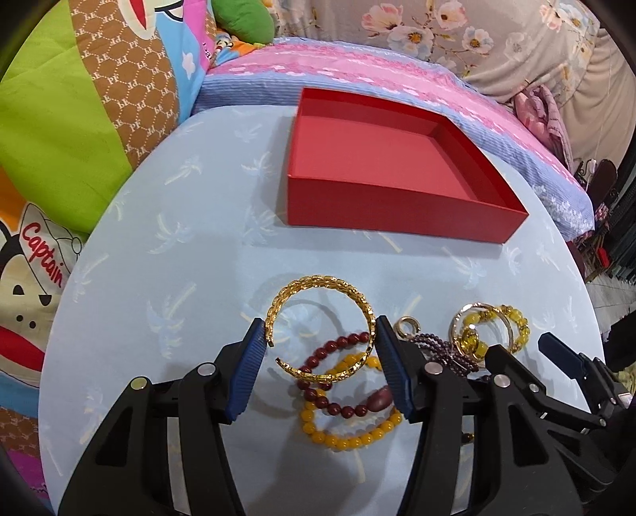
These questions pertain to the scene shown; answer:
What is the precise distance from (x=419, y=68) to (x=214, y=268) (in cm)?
110.9

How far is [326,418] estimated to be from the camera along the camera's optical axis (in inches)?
4.72

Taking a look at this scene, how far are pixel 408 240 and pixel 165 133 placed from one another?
365mm

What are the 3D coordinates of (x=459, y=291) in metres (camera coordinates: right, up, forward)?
(0.119, -0.028, 0.180)

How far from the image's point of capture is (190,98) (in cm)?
32.5

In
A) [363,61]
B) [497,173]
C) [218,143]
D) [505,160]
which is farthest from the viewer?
[363,61]

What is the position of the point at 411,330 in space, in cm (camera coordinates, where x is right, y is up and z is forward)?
(6.6, -5.1, 15.8)

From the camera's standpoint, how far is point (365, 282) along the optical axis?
0.577 feet

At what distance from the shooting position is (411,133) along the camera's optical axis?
1.131 ft

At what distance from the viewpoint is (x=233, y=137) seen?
0.915 ft

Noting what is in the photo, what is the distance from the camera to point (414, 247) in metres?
0.201

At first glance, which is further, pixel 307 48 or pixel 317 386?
pixel 307 48

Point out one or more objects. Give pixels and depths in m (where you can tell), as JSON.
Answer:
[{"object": "small gold ring", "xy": [408, 326]}, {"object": "orange-yellow bead bracelet", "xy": [350, 437]}, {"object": "dark red bead bracelet", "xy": [338, 401]}, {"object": "gold chain bangle", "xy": [318, 282]}, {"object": "empty red box", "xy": [390, 210], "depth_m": 0.185}]

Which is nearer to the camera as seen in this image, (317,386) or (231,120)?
(317,386)

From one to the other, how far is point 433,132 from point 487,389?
410 millimetres

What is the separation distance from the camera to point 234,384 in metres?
0.069

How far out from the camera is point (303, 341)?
0.147 meters

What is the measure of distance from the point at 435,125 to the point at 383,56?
76.9 centimetres
